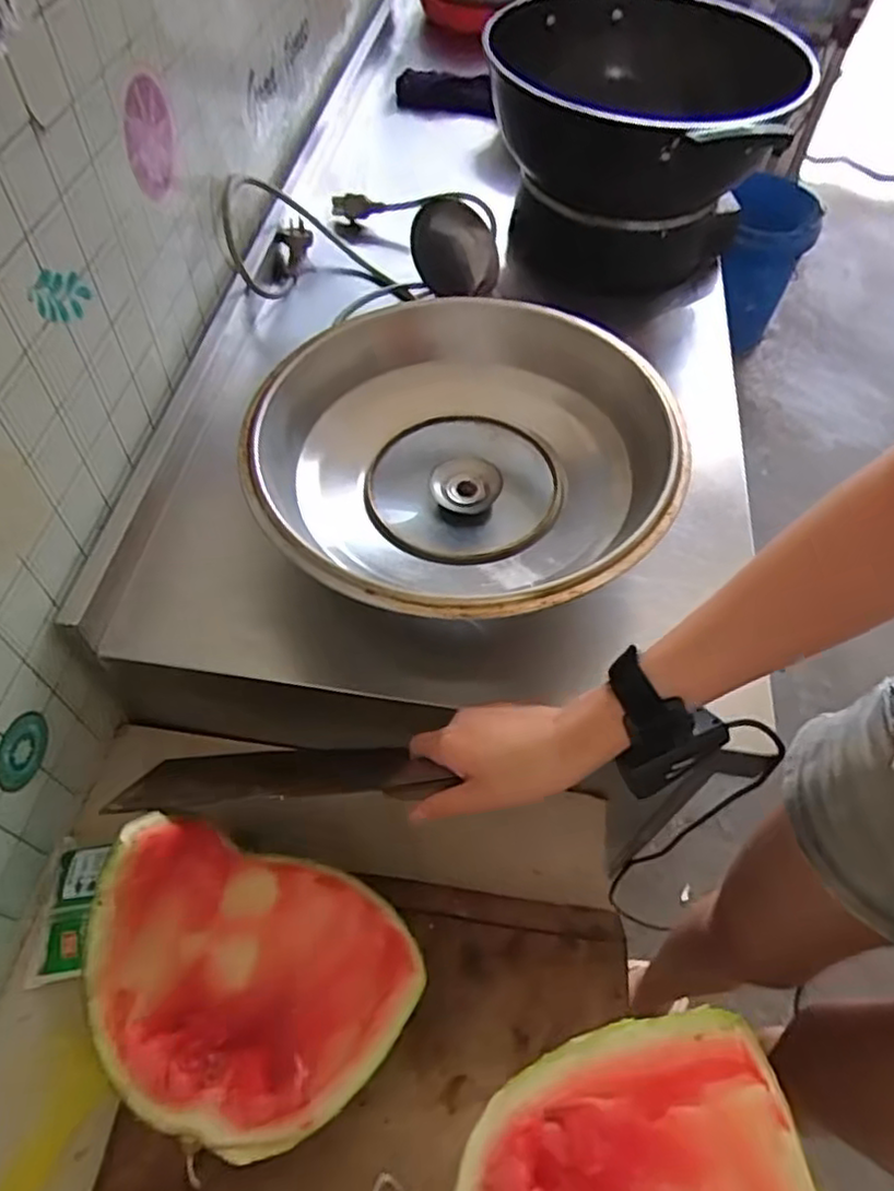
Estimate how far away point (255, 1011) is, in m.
0.390
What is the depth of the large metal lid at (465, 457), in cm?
60.9
